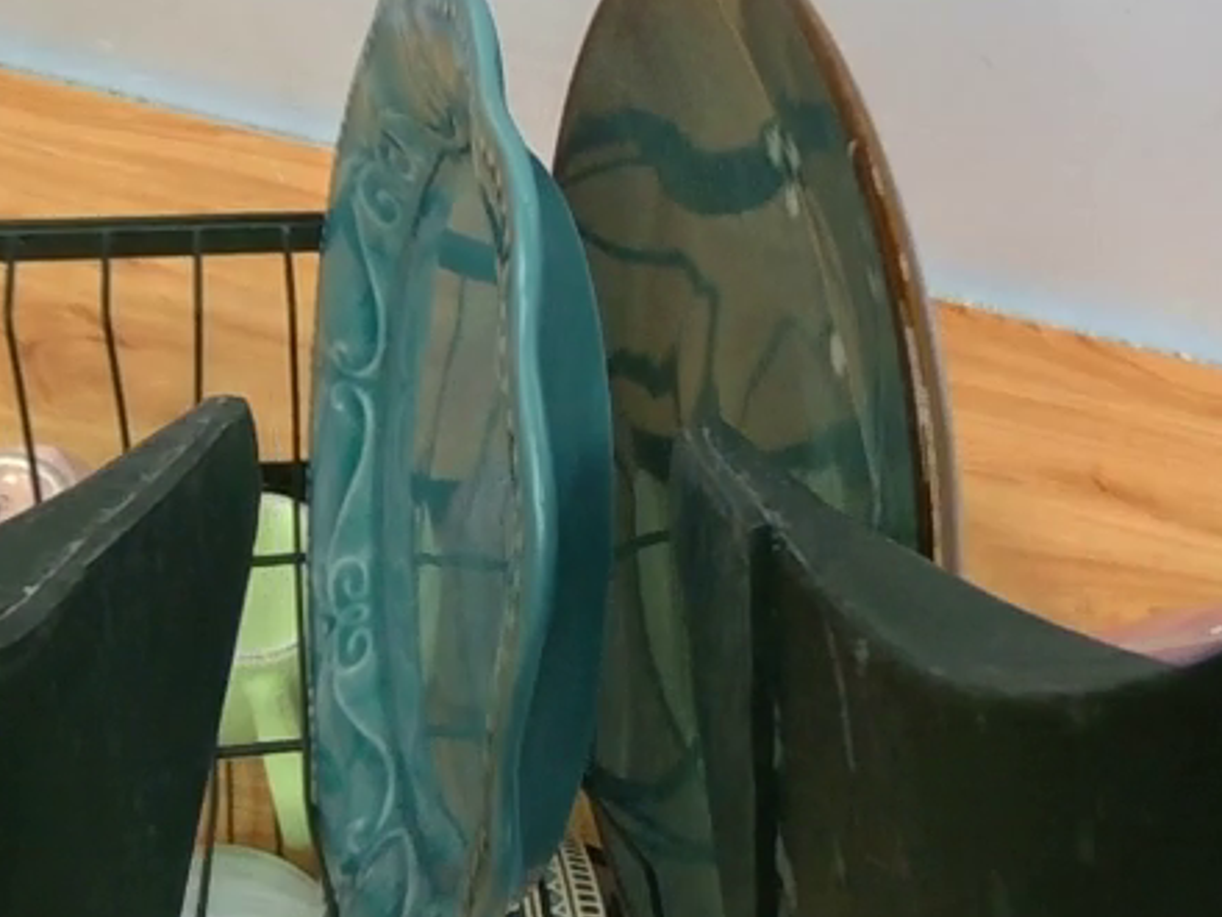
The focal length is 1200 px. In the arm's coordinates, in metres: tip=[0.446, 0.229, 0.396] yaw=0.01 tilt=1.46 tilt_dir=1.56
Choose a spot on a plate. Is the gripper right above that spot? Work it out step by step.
Plate: at (720, 168)
Where the gripper would land: (401, 694)
Offset right in the image: about 0.043 m
Offset up in the image: about 0.056 m
Image right, in the arm's axes = (cos(yaw), sin(yaw)) = (cos(0.01), sin(0.01)) = (1.000, 0.010)
Image up, in the arm's axes = (-sin(yaw), cos(yaw)) = (-0.010, 1.000)
Move = offset right * image right + offset up * image up = 0.043 * (1.000, 0.010) + 0.056 * (-0.010, 1.000) = (0.042, 0.056) m
New position = tip + move = (0.446, 0.229) + (0.042, 0.056) = (0.488, 0.285) m
Distance to move = sqrt(0.042^2 + 0.056^2) = 0.070 m
Lined up (within 0.02 m)? 0.070 >= 0.02, so no
